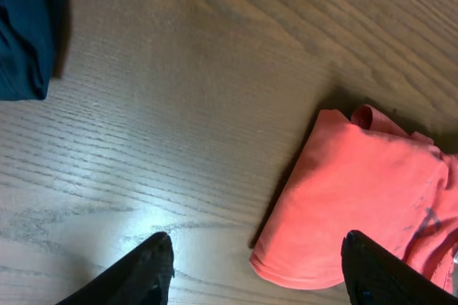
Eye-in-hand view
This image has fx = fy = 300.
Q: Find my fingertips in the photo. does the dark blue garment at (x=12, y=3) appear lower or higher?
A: higher
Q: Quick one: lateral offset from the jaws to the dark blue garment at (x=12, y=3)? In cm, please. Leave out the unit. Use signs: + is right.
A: -14.1
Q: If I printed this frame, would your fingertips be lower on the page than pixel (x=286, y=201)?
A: yes
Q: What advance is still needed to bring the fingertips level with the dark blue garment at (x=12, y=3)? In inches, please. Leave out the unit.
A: 4.6
